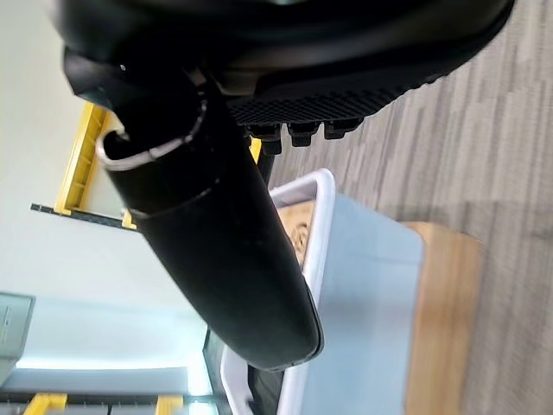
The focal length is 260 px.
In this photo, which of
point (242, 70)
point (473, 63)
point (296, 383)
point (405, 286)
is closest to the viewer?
point (242, 70)

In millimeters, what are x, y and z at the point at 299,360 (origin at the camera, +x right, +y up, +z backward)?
(8, -48, -86)

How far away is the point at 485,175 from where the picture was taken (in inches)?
26.55

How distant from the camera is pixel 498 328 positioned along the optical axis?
1.833 feet

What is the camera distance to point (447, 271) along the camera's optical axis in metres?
0.572

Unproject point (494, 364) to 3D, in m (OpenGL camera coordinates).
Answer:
(0.470, -0.321, -0.547)

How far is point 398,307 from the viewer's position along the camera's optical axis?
0.510 m

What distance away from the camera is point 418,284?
540 millimetres

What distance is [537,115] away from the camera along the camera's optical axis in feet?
1.948

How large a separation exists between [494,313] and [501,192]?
0.286m

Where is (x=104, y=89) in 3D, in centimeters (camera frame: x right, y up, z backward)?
(-3.2, 2.4, -4.9)

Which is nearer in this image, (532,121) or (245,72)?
(245,72)

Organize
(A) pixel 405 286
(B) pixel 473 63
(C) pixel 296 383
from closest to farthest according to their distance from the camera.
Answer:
(C) pixel 296 383 < (A) pixel 405 286 < (B) pixel 473 63

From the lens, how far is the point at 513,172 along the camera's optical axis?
2.013 ft

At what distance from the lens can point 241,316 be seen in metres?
0.068

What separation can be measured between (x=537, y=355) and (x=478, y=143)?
52.5 cm

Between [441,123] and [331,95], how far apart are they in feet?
3.191

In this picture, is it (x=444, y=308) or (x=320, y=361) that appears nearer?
(x=320, y=361)

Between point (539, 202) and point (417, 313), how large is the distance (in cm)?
35.6

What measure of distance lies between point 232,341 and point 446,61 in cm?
8.5

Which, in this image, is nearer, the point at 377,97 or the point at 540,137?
the point at 377,97

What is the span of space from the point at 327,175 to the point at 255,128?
36.3 centimetres

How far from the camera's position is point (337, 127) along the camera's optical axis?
0.398ft
